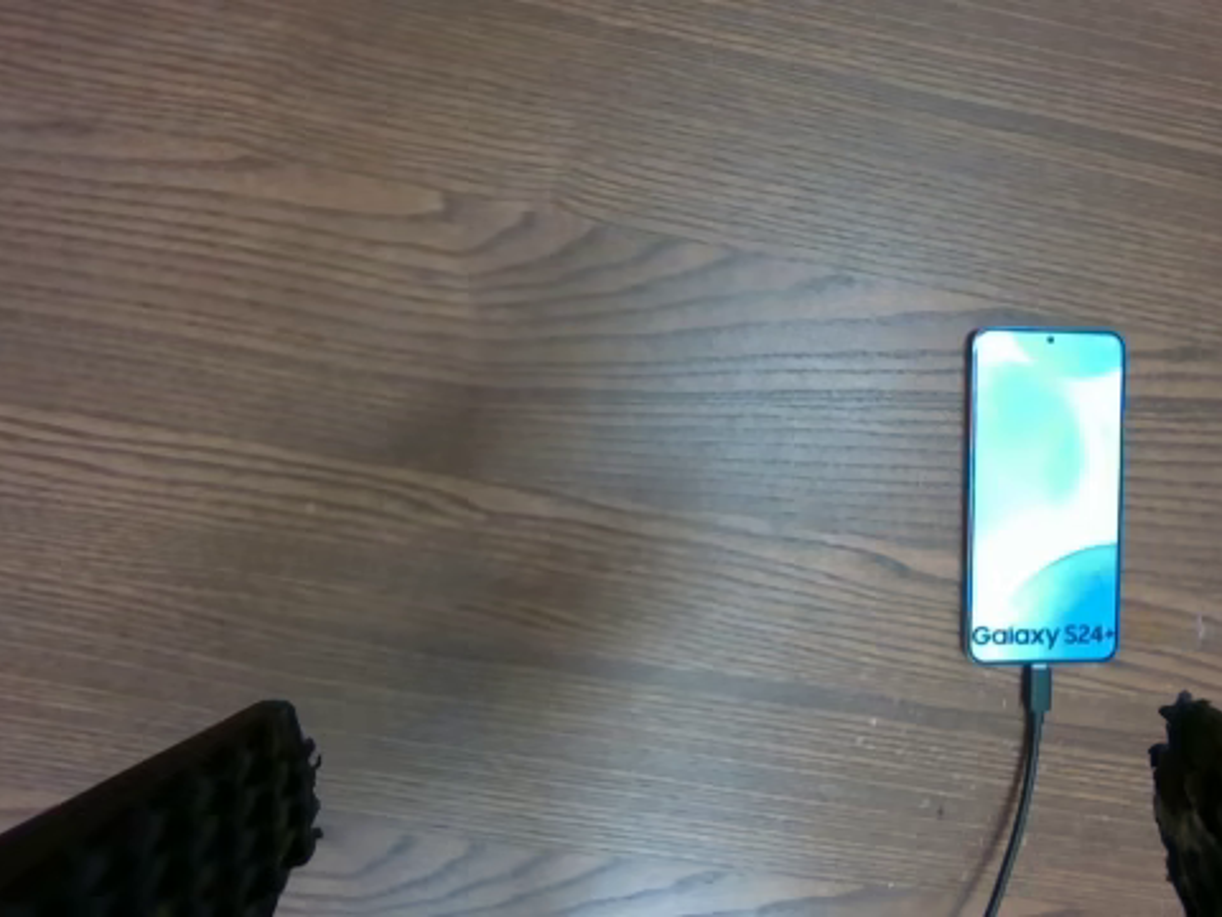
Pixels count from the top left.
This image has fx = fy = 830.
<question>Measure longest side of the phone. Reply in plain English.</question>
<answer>The maximum extent of the phone is roughly 0.157 m.</answer>
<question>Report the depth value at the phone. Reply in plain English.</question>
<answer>From the viewpoint of this photo, the phone is 0.386 m away.</answer>
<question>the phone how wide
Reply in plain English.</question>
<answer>The phone is approximately 0.075 m in width.</answer>
